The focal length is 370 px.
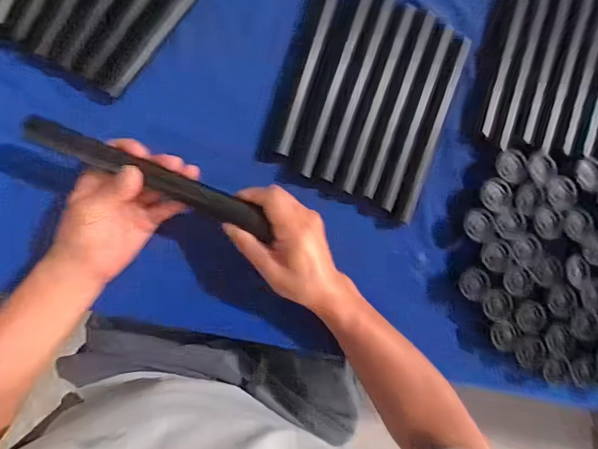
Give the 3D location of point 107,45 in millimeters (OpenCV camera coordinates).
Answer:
(-200, -187, 389)

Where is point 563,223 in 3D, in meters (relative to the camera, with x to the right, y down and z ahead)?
(0.308, -0.001, 0.434)

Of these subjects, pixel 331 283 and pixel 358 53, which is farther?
pixel 358 53

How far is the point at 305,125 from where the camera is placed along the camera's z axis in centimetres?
41.0

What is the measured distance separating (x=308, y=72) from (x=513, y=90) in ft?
0.778

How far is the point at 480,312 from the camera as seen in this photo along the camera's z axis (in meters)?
0.423

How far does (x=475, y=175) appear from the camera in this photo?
1.399 ft

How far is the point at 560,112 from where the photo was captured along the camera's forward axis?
43.4 centimetres

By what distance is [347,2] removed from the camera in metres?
0.408

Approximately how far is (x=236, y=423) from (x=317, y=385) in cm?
20.5

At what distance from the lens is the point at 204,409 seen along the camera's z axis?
336mm

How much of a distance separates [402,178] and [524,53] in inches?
8.03

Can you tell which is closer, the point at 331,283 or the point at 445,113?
the point at 331,283

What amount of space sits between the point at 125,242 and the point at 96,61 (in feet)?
0.629

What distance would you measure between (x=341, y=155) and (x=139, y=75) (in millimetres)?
233

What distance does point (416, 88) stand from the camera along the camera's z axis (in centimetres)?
42.1

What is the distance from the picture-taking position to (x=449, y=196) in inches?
16.89

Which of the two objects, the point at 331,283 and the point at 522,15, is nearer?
the point at 331,283

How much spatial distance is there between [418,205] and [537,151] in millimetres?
149

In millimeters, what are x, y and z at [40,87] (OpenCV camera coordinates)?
(-263, -139, 378)

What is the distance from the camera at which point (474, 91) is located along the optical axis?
0.433m
